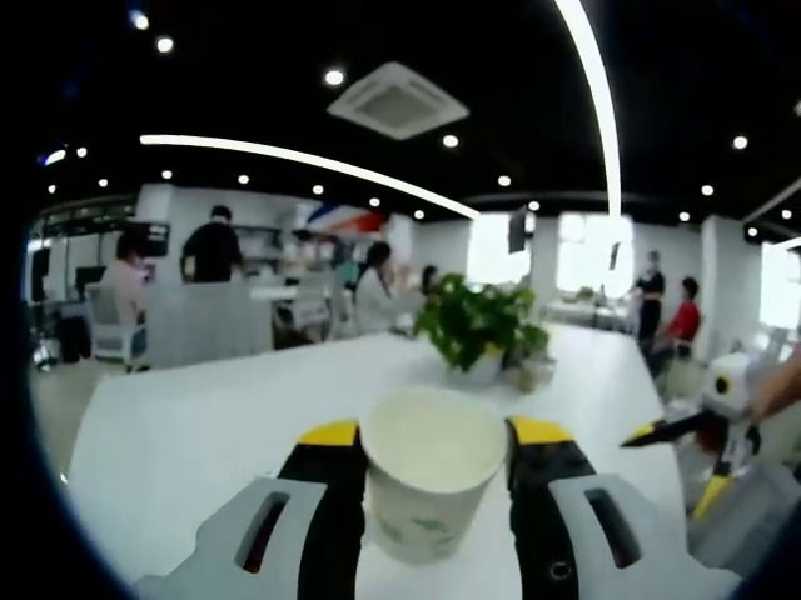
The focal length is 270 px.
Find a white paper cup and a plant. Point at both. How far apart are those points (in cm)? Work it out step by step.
White paper cup: at (434, 446), depth ≈ 10.1 cm
Plant: at (468, 324), depth ≈ 62.9 cm
Gap across the image ≈ 9.6 cm
Depth gap = 62.9 - 10.1 = 52.8 cm
Straight-line distance = √(gap across the image² + depth gap²) = √(9.6² + 52.8²) = 53.7 cm
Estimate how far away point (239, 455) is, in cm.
32.0
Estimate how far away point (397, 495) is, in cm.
8.4
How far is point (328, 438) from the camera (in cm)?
9.4
